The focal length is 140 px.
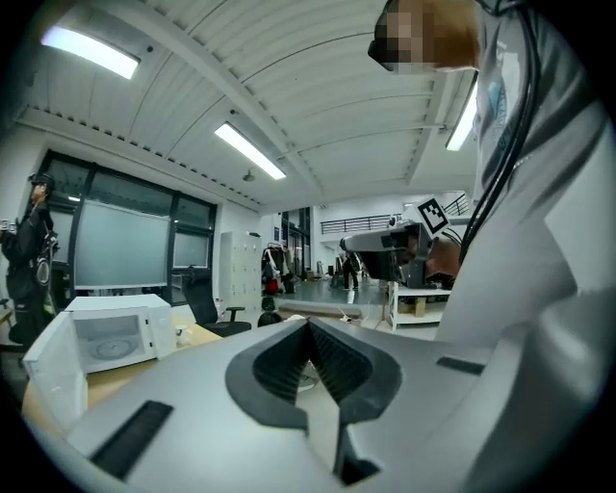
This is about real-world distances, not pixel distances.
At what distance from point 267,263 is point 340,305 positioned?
7.570ft

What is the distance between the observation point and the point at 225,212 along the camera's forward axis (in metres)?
3.134

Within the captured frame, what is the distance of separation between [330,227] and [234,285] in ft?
14.367

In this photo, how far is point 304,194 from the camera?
12.146ft

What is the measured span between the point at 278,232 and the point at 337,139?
12.214 ft

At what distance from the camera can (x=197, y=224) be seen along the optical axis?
2824mm

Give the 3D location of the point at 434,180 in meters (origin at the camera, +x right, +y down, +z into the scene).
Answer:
(2.912, -1.516, 2.593)

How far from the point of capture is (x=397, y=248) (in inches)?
8.45

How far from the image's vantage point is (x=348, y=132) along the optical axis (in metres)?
1.717

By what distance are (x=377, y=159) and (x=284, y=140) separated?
5.513ft

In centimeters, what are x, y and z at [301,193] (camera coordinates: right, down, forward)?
(-19.4, -136.6, 364.1)

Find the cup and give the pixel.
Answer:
(181, 333)

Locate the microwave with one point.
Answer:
[112,337]

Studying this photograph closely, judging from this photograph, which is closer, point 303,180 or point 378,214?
point 303,180

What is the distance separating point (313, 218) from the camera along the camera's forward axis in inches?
230.92

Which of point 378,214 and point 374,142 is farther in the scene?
point 378,214

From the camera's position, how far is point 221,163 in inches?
86.20

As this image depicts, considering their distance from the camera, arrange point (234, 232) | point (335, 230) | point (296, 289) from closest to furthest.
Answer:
point (234, 232), point (296, 289), point (335, 230)

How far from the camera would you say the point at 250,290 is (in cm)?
313.4
